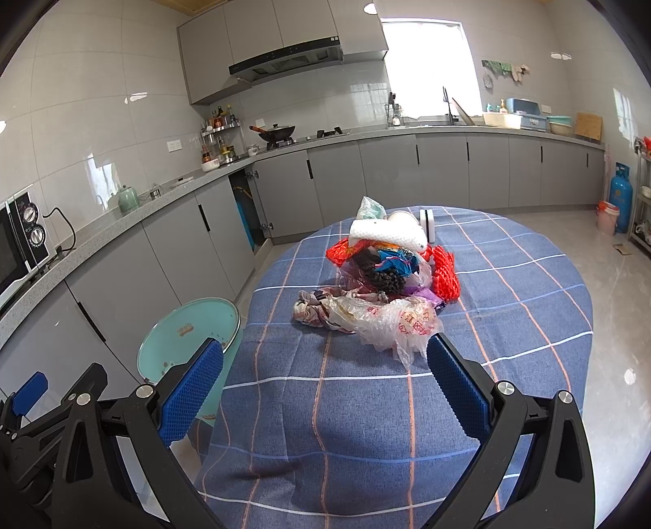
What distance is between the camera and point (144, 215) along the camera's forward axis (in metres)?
0.744

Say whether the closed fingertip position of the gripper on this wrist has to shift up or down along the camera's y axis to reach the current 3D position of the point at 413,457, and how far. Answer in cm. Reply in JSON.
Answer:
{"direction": "down", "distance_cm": 12.4}

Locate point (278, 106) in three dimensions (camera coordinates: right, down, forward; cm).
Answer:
(-41.2, -152.5, 200.5)

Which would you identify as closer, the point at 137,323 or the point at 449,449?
the point at 449,449

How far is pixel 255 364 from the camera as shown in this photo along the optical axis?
290mm

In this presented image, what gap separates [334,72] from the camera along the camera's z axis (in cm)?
179.7

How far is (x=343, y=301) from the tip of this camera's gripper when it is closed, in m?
0.137

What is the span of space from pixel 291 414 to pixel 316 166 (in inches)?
70.57

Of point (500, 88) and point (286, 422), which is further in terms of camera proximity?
point (500, 88)

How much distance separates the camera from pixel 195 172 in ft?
6.134

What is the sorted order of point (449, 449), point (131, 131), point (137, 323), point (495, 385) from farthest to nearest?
point (131, 131)
point (137, 323)
point (449, 449)
point (495, 385)

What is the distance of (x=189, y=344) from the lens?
1.582 feet

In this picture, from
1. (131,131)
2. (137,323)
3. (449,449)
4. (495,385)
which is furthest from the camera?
(131,131)

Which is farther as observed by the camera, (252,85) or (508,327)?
(252,85)

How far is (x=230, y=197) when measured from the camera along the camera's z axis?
144.1 cm

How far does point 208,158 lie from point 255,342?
7.139ft

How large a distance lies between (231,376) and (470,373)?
1.029ft

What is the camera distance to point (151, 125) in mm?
1312

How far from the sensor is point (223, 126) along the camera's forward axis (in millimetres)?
1969

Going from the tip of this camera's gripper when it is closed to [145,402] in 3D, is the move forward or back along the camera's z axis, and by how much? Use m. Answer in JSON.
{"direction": "back", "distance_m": 0.073}

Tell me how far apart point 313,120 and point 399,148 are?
3.038 ft

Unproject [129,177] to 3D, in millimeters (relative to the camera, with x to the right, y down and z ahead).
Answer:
(-1230, -577, 1180)

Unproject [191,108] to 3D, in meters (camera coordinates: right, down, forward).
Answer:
(-1.208, -1.475, 1.748)

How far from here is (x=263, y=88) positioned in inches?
75.29

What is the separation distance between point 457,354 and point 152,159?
1.980m

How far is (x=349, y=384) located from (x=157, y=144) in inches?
78.59

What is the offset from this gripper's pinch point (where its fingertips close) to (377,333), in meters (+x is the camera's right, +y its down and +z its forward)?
(0.055, 0.030, 0.116)
